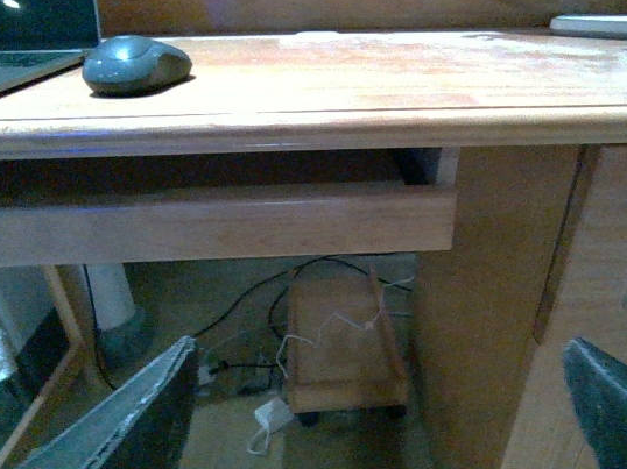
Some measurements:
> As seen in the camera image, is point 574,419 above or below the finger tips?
below
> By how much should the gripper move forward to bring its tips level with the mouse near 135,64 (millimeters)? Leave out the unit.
280
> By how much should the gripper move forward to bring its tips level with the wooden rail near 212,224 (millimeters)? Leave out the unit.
223
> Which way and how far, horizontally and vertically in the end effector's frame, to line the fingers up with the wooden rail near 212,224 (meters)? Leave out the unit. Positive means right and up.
[-0.100, -0.081]
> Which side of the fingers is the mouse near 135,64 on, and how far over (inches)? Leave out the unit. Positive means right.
-6.2
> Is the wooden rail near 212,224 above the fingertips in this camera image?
yes
